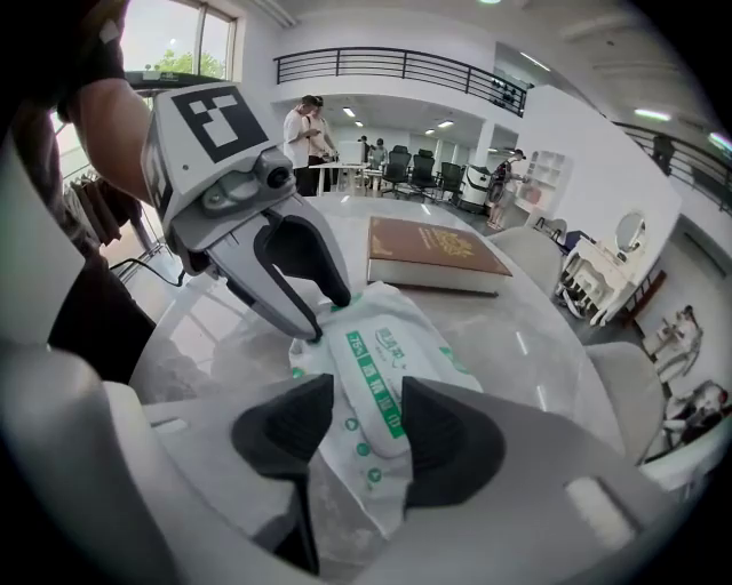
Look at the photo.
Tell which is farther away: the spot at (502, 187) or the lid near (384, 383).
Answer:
the spot at (502, 187)
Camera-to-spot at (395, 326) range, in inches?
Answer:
about 5.7 in
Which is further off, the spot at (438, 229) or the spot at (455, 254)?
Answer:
the spot at (438, 229)
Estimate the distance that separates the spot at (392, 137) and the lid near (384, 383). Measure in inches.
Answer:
about 269.2 in
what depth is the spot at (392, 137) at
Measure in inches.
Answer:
about 179.0 in
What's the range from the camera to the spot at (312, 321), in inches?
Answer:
about 4.9 in
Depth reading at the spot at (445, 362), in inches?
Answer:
about 5.1 in
